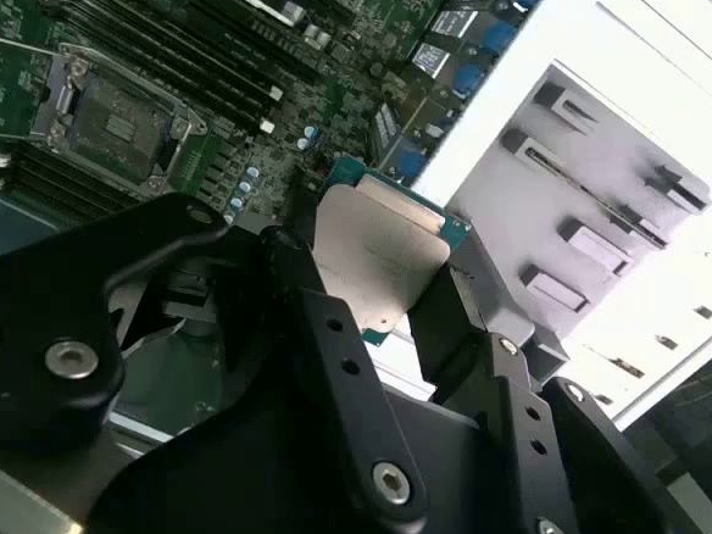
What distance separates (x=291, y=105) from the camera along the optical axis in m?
0.324

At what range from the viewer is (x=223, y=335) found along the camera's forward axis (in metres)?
0.105

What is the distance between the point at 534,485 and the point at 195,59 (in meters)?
0.315

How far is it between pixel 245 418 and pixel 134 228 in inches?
1.69

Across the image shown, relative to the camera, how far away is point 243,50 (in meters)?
0.307

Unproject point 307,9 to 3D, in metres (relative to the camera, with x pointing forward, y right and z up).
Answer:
(0.295, -0.030, 0.158)

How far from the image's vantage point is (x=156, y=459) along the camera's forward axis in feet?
0.195

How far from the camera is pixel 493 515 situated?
73 millimetres

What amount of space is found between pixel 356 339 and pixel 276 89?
254 mm

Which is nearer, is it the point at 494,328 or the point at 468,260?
the point at 494,328

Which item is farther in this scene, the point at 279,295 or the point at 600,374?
the point at 600,374

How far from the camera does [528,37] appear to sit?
0.558 feet

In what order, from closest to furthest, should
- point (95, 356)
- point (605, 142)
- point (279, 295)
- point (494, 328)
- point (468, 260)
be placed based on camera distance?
point (95, 356) → point (279, 295) → point (494, 328) → point (468, 260) → point (605, 142)

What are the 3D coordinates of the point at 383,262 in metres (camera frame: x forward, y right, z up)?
(0.147, 0.008, 0.001)

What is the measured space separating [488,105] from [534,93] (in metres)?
0.180

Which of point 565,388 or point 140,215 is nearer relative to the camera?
point 140,215

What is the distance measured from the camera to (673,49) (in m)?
0.326

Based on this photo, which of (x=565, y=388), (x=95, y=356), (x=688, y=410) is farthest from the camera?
(x=688, y=410)

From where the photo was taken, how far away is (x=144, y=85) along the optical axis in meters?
0.315

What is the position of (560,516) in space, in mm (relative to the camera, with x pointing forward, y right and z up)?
(72, 31, -37)

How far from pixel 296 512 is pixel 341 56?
29.9 centimetres

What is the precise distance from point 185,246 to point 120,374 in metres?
0.037

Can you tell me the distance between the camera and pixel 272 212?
0.361 meters
